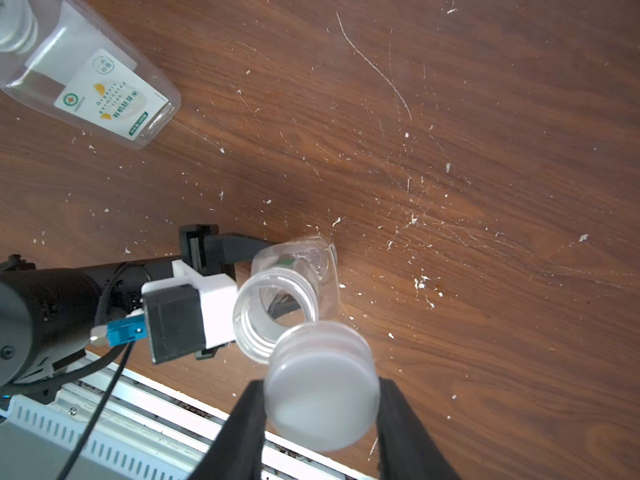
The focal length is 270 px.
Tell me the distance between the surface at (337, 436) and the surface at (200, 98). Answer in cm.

35.0cm

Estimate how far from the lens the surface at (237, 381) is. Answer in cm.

32.7cm

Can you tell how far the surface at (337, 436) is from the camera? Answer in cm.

8.6cm

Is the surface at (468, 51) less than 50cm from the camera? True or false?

true

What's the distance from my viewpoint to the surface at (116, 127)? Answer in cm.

26.6cm

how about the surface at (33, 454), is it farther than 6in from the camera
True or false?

true

